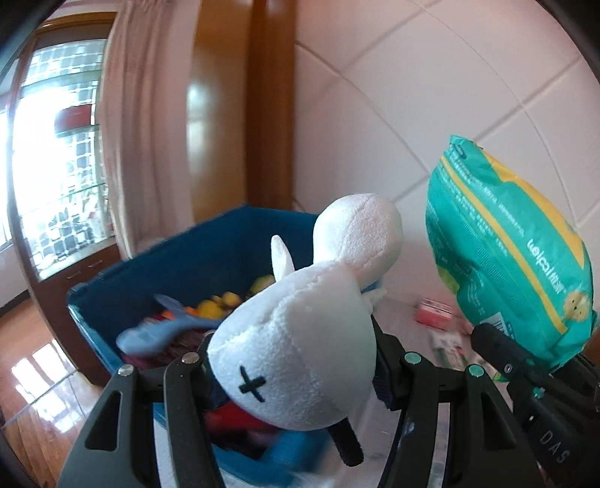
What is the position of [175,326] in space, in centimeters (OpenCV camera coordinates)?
(-15.7, 9.2, 25.8)

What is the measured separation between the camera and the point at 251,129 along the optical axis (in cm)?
61.9

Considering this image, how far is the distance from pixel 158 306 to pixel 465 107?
894mm

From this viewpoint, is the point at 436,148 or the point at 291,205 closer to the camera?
the point at 436,148

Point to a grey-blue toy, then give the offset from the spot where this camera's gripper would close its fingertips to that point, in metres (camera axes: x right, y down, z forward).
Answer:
(158, 330), offset (-0.169, 0.058, 0.103)

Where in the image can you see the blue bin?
(188, 259)

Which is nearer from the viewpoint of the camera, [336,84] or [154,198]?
[336,84]

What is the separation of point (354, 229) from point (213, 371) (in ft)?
0.295

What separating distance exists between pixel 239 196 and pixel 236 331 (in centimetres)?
68.2

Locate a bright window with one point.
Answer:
(49, 150)

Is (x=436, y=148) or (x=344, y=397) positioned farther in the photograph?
(x=436, y=148)

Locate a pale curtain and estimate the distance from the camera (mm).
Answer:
(143, 131), 969 mm

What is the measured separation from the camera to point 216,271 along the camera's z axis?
1.838ft

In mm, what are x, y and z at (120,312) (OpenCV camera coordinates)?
(-319, 105, 318)

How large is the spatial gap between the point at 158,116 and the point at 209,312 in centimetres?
127.6

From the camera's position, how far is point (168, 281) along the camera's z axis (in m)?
0.425

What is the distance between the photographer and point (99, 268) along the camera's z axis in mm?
1001

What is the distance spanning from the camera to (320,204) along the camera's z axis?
29.33 inches

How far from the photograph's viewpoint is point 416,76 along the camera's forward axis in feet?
1.434

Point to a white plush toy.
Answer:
(300, 327)

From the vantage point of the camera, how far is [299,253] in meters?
0.650

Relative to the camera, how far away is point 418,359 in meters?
0.074
